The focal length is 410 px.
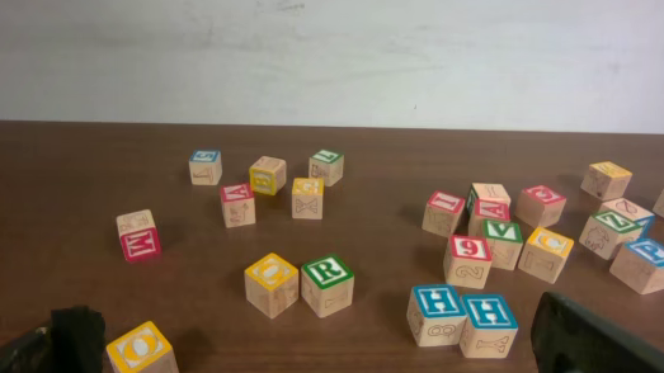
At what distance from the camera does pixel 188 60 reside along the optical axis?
1.882 ft

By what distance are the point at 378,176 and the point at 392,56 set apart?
0.618ft

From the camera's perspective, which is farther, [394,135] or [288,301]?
[394,135]

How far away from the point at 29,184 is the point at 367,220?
1.294ft

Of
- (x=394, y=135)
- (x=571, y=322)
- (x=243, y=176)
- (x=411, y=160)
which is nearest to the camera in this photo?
(x=571, y=322)

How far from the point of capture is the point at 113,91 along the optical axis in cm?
59.6

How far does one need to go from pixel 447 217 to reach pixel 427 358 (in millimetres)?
146

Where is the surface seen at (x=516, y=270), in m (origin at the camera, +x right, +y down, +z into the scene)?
(0.161, 0.074, 0.372)

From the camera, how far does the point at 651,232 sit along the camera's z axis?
432mm

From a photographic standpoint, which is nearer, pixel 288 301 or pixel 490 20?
pixel 288 301

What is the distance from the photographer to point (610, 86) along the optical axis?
24.09 inches

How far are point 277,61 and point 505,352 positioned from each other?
1.490 feet

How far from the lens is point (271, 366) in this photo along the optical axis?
0.912ft

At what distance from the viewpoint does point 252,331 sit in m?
0.301

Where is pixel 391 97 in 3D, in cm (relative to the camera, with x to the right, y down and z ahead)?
(8.7, -13.2, 61.1)

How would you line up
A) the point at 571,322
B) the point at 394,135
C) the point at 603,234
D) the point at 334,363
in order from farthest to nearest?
the point at 394,135, the point at 603,234, the point at 334,363, the point at 571,322

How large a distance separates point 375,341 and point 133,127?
0.497m

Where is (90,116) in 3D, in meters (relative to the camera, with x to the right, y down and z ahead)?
(-0.376, -0.110, 0.615)

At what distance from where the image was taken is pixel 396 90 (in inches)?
23.89

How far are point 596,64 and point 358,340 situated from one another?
1.759 feet

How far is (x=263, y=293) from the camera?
30.7 centimetres

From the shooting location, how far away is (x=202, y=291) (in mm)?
331

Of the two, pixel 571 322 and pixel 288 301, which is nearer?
pixel 571 322
